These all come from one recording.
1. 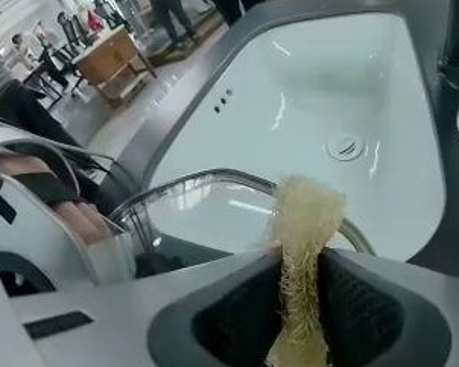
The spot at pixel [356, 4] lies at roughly 13 inches from the camera.
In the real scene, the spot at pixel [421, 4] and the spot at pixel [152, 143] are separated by 20 inches, point to point.
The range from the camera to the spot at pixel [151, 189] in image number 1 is 10 inches.
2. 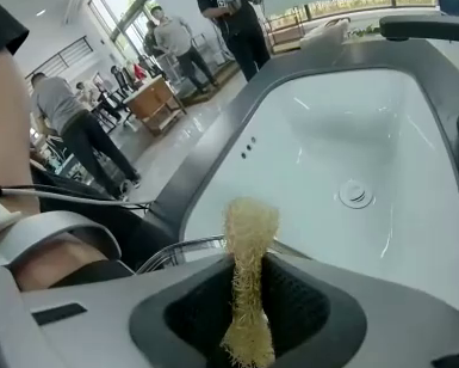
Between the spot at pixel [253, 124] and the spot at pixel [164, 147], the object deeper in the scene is the spot at pixel [164, 147].
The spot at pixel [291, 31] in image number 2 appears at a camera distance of 103 inches.
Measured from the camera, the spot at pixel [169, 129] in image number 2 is 113 inches away.
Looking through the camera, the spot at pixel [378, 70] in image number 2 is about 10 inches away.
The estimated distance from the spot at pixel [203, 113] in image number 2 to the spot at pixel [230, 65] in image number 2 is 70 inches.
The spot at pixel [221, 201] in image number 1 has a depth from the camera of 8 inches.
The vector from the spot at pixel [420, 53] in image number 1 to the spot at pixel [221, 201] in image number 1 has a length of 11 inches.
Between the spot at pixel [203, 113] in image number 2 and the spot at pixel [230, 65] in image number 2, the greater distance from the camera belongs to the spot at pixel [230, 65] in image number 2.
